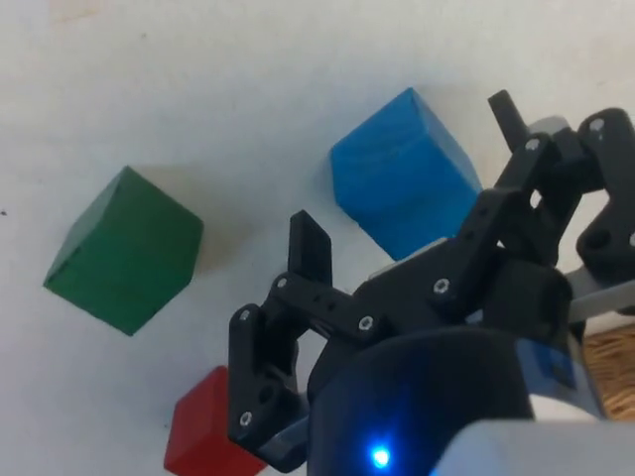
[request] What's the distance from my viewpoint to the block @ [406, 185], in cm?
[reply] 25.5 cm
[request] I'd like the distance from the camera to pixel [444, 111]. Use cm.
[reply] 28.9 cm
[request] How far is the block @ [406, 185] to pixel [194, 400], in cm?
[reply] 21.3 cm
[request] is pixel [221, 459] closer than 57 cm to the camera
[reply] yes
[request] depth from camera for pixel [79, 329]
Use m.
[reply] 0.365 m
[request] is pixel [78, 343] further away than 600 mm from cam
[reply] no
